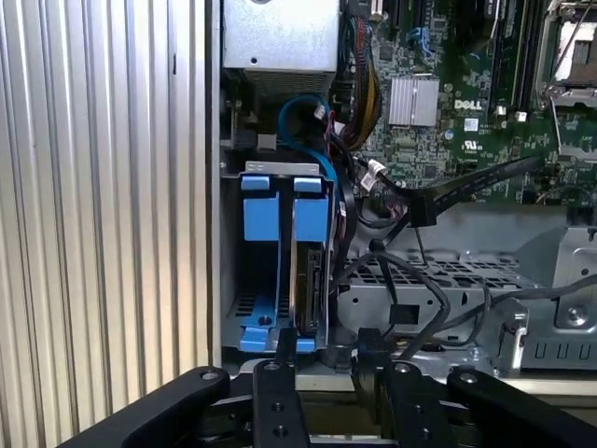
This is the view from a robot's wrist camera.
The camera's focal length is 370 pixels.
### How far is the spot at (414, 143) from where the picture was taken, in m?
0.35 m

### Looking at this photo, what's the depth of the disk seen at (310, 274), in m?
0.24 m

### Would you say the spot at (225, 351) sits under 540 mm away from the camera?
yep

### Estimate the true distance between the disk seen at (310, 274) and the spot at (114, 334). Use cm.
28 cm

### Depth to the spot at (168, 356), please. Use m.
0.41 m

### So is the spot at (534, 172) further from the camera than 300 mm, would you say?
yep

